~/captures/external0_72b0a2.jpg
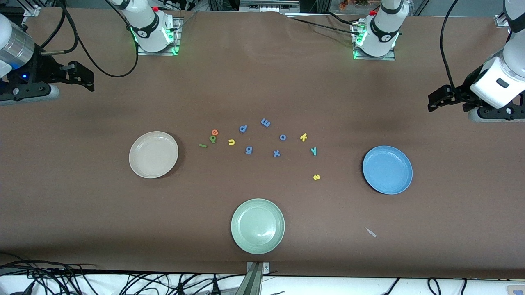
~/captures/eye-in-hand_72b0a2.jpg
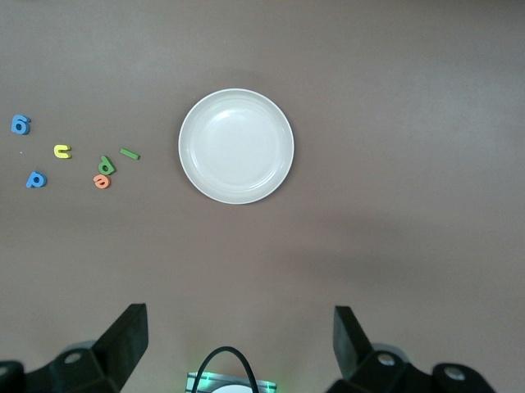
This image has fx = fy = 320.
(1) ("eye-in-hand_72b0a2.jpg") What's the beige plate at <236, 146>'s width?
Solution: Around 200 mm, I'd say.
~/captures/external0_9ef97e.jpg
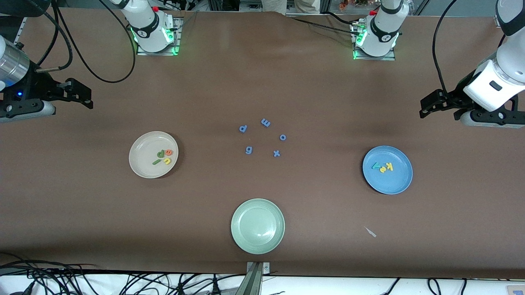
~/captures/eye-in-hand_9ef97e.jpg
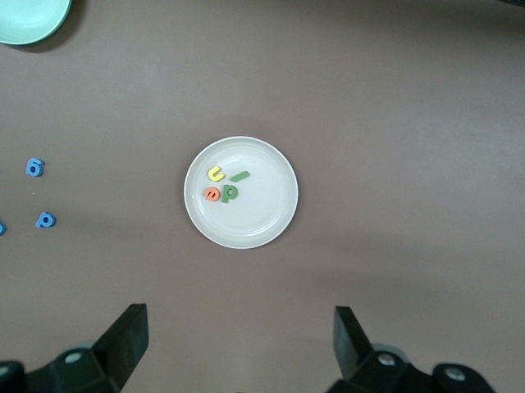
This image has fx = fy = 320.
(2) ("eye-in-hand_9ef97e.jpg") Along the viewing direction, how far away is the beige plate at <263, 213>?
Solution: I'd estimate 580 mm.
